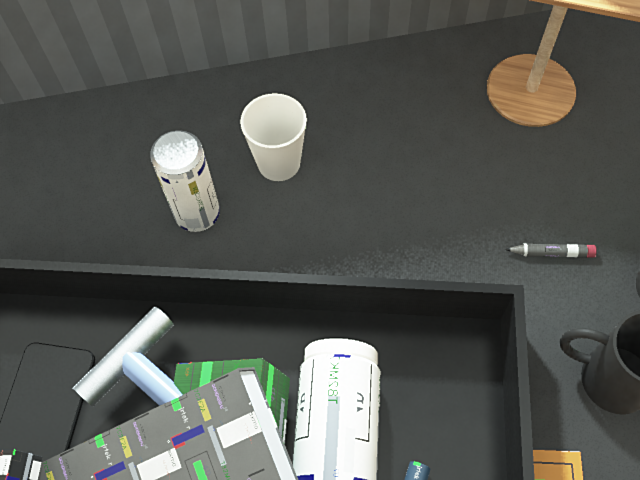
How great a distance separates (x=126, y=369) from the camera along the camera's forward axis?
0.750 meters

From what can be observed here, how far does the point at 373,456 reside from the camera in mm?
710

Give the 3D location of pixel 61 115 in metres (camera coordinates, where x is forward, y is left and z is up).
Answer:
(0.967, 0.324, 0.156)

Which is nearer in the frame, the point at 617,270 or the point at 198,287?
the point at 198,287

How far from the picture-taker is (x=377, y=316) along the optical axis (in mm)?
833

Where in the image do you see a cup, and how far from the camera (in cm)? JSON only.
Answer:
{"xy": [272, 129], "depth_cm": 91.0}

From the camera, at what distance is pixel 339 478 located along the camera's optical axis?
682 millimetres

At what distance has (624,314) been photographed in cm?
83.2

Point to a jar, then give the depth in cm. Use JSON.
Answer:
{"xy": [338, 412], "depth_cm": 70.8}

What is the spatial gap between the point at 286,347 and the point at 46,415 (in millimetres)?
253

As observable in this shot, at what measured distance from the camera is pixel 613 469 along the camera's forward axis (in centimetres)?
76.1

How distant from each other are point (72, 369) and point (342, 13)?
1.723ft

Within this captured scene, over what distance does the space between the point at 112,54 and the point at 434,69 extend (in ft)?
1.316

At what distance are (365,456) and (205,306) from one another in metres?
0.251

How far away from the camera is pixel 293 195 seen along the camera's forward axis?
0.908 metres

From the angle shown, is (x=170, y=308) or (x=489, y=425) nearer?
(x=489, y=425)

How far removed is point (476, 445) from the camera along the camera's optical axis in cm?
76.9

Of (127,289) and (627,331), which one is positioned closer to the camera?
(627,331)

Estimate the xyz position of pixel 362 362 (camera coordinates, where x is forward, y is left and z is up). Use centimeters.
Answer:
(73.5, -4.0, -11.7)
